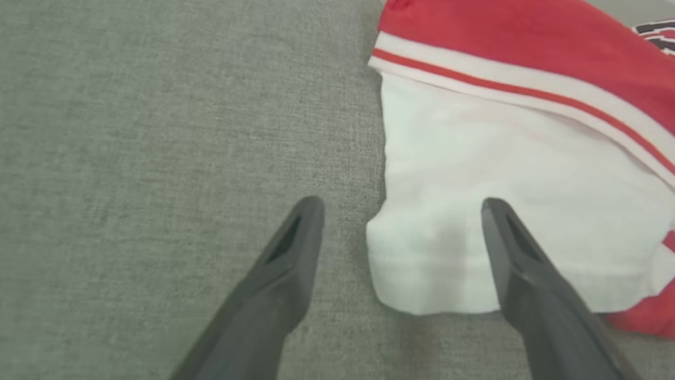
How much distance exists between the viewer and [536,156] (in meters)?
0.14

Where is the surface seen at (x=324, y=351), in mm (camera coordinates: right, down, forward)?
(-4, 50, 121)

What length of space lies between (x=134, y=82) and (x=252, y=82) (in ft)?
0.14

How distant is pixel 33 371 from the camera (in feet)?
0.36

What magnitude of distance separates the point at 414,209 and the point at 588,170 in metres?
0.07

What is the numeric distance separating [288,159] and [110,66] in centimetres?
7.9

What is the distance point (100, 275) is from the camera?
0.400 ft

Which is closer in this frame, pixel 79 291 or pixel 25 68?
pixel 79 291

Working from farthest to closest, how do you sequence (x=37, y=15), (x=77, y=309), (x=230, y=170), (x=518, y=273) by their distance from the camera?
1. (x=37, y=15)
2. (x=230, y=170)
3. (x=77, y=309)
4. (x=518, y=273)

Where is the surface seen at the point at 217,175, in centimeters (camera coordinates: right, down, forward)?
(-4.2, -0.5, 14.3)

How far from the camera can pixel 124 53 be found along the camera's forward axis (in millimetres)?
166

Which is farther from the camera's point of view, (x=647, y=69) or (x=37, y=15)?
(x=37, y=15)

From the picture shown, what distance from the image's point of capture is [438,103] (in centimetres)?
16.1

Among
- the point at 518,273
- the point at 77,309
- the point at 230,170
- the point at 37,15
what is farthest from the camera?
the point at 37,15

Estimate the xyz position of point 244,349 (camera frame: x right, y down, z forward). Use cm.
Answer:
(-1.6, 2.8, 7.0)

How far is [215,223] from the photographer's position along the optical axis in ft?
0.44

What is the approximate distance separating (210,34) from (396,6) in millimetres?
82

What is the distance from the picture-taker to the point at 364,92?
0.574ft

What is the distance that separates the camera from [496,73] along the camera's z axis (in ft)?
0.53

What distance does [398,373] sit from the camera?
0.12m

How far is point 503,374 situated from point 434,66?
0.12 metres

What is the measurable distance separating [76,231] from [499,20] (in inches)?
6.91

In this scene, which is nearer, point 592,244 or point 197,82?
point 592,244
